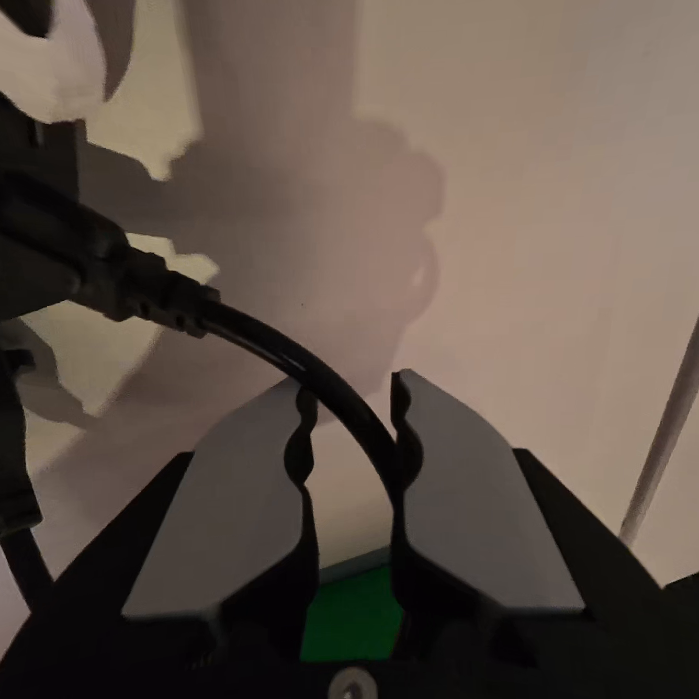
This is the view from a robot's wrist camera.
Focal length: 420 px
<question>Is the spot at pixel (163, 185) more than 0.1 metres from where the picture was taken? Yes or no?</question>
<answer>Yes</answer>
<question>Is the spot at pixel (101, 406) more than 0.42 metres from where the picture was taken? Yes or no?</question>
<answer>No</answer>
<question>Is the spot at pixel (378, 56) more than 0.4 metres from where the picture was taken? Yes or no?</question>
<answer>No</answer>
